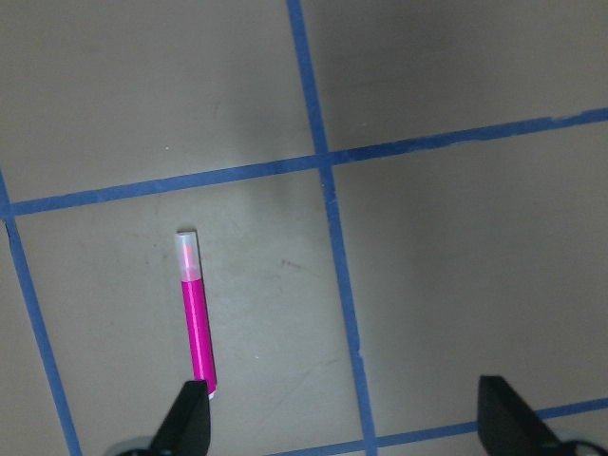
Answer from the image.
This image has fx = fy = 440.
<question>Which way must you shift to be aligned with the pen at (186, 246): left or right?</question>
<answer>left</answer>
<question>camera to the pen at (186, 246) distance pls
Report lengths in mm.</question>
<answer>336</answer>
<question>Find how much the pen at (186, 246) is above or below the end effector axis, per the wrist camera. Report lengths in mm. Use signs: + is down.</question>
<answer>-25</answer>
